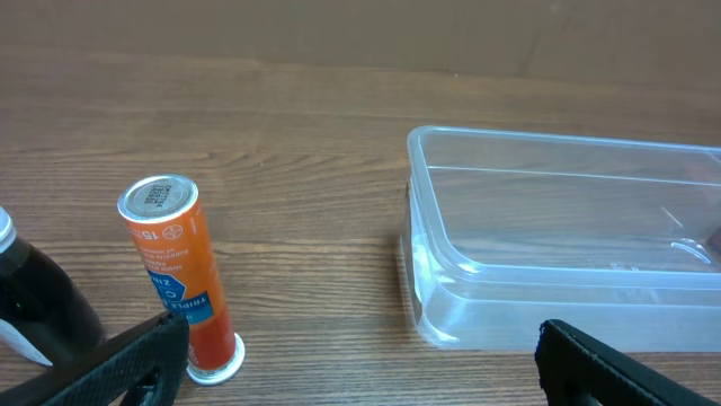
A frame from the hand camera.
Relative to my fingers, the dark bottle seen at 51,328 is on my left.
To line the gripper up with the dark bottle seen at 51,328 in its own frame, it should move 6.0 in left and 2.4 in down.
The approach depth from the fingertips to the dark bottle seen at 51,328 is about 2.4 in.
